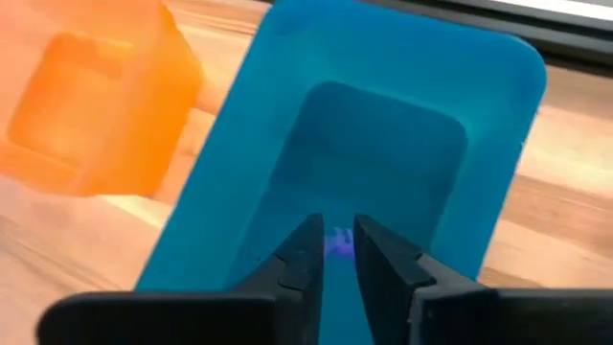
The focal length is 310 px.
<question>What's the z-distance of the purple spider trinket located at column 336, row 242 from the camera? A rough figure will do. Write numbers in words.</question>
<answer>Nineteen centimetres.</answer>
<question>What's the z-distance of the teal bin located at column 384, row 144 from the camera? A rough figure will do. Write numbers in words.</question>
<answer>Nineteen centimetres.</answer>
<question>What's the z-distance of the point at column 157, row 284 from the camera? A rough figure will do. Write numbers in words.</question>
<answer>Fifteen centimetres.</answer>
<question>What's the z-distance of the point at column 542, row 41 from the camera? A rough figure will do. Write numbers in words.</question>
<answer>Eighteen centimetres.</answer>
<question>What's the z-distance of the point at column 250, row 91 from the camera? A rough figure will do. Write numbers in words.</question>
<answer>Sixteen centimetres.</answer>
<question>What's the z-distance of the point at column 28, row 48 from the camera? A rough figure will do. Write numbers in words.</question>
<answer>Twenty-seven centimetres.</answer>
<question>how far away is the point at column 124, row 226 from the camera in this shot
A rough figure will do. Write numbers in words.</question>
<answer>Twenty-two centimetres.</answer>
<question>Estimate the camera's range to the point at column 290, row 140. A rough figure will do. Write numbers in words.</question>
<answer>Twenty-one centimetres.</answer>
